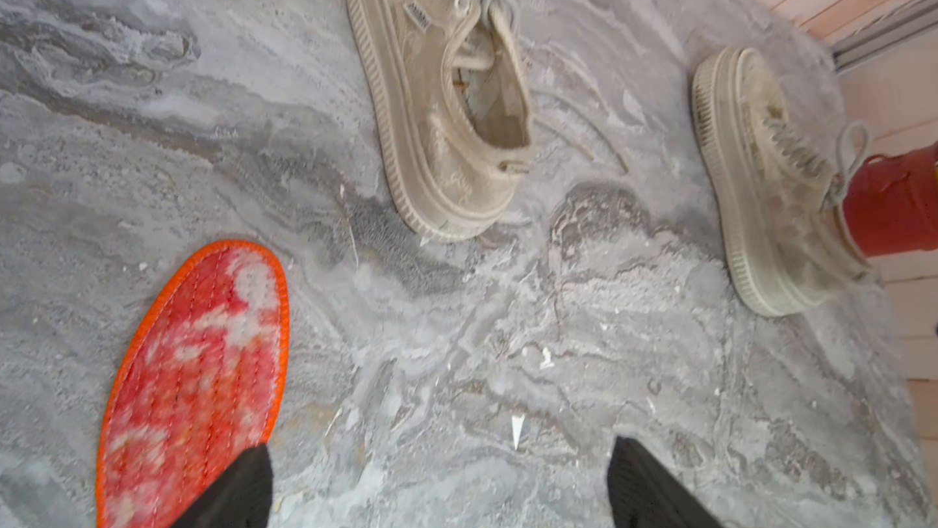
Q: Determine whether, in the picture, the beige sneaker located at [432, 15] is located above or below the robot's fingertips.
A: Above.
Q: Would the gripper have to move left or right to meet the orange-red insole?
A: left
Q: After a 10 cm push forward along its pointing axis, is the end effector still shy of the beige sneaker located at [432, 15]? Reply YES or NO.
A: YES.
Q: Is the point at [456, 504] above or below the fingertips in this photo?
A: Below.
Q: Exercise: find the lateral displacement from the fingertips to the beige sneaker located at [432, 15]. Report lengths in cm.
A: left 0.4
